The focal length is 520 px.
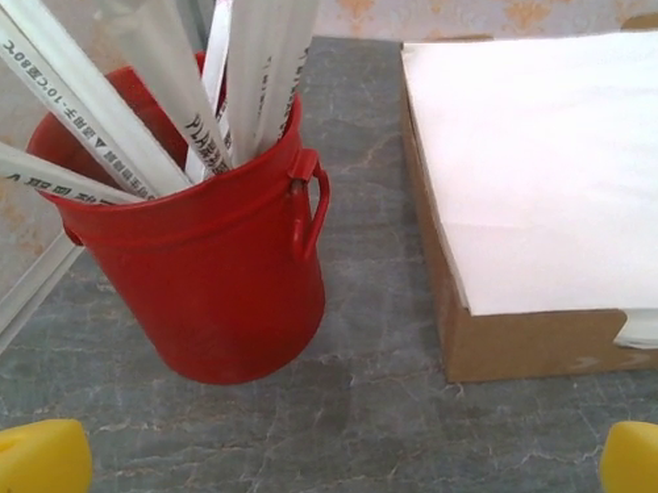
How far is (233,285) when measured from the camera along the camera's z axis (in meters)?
0.194

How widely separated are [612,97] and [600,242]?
4.07 inches

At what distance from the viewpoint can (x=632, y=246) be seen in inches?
7.83

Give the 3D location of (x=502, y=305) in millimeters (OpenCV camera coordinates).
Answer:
(62, 21, 185)

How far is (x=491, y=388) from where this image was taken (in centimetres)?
22.6

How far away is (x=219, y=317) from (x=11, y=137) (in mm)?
239

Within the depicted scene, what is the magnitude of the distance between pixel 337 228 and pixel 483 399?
127 mm

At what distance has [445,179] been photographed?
232 millimetres

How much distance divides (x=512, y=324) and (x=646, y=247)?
63 millimetres

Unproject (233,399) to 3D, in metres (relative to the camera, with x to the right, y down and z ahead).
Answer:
(-0.044, 0.070, 0.237)

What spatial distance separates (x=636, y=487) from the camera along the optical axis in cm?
8.3

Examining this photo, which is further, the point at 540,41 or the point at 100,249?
the point at 540,41

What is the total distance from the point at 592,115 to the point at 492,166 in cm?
6.7

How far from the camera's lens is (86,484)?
9.4cm

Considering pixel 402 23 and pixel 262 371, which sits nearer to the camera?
pixel 262 371

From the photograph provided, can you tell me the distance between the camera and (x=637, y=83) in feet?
0.878

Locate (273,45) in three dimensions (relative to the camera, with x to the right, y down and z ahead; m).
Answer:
(-0.015, -0.054, 0.139)

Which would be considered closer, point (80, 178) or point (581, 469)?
point (80, 178)

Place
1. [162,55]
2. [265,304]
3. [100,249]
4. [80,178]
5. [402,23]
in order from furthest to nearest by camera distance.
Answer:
[402,23] → [265,304] → [100,249] → [80,178] → [162,55]

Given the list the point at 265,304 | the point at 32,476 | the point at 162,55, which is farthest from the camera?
the point at 265,304

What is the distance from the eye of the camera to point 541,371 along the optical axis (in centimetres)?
21.8

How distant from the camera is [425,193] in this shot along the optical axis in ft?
0.794

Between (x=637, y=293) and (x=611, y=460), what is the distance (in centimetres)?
11.6
